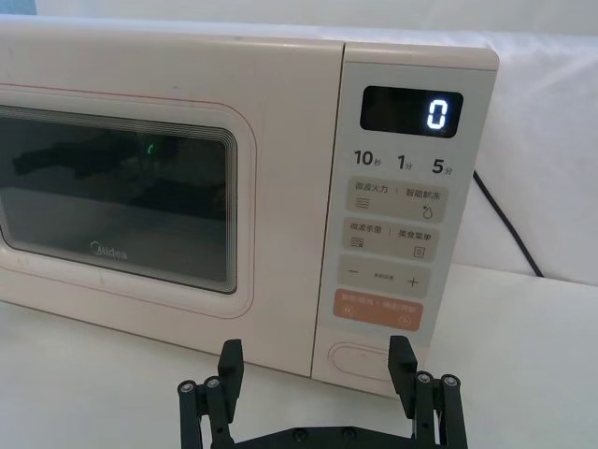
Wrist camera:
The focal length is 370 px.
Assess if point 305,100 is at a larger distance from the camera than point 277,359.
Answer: no
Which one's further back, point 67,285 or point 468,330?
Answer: point 468,330
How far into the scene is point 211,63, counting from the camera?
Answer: 21.4 cm
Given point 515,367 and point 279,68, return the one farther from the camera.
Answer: point 515,367
